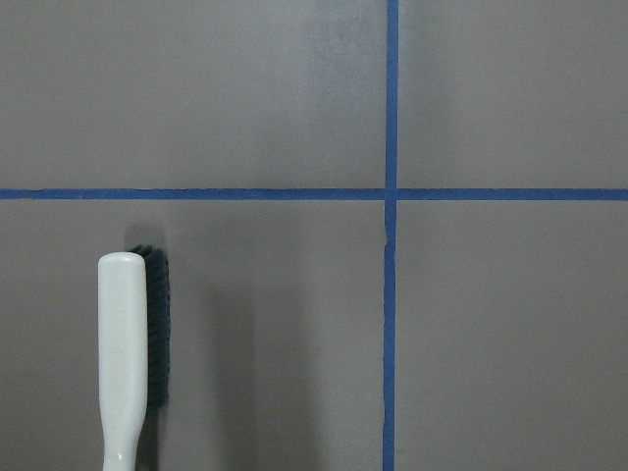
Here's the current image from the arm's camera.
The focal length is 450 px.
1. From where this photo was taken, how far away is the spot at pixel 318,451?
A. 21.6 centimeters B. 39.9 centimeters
B
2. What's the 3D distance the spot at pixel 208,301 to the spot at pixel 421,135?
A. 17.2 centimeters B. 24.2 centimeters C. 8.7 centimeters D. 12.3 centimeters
B
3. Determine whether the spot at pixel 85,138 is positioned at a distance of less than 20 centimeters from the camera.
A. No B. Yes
A
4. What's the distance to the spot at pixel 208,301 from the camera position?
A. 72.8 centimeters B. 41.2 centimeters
B
